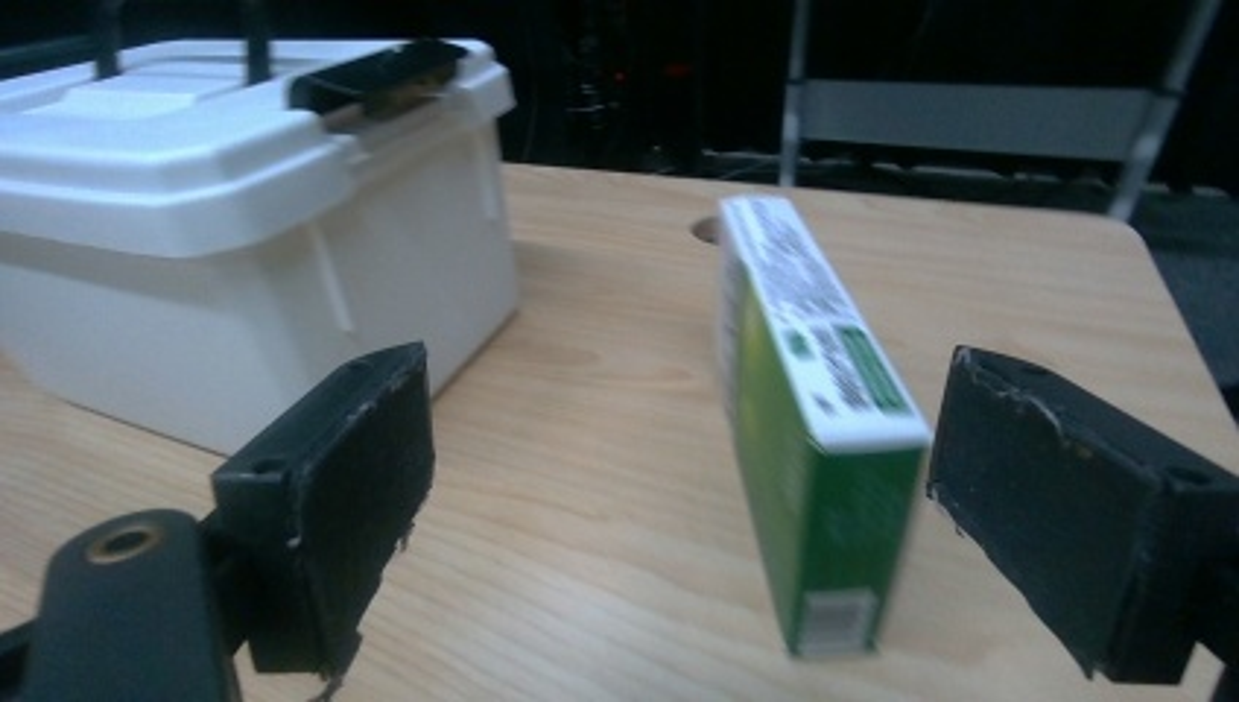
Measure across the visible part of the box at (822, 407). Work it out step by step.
True span ≈ 15.3 cm
Endpoints: (770, 198), (878, 629)
Span in the image = √((878 − 770)² + (629 − 198)²) = 444 px
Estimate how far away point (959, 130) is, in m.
1.45
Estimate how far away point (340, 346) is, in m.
0.24
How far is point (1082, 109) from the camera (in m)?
1.32
